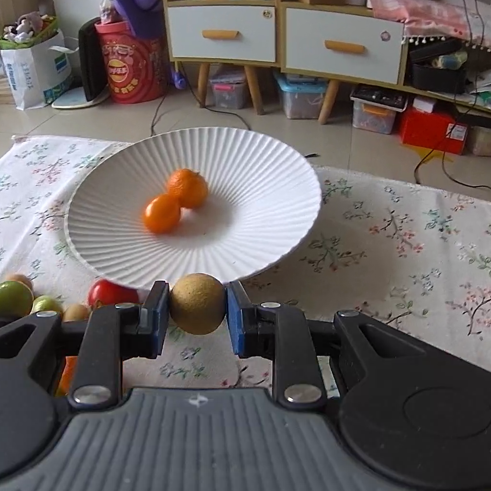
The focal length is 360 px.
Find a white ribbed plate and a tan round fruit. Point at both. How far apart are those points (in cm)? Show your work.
White ribbed plate: at (257, 178), depth ≈ 32.3 cm
Tan round fruit: at (198, 303), depth ≈ 12.4 cm
Difference in the image plane ≈ 8.1 cm
Depth difference = 32.3 − 12.4 = 19.9 cm
Total distance = √(difference in the image plane² + depth difference²) = √(8.1² + 19.9²) = 21.5 cm
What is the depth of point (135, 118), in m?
1.274
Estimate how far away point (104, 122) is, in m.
1.287
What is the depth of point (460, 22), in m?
0.722
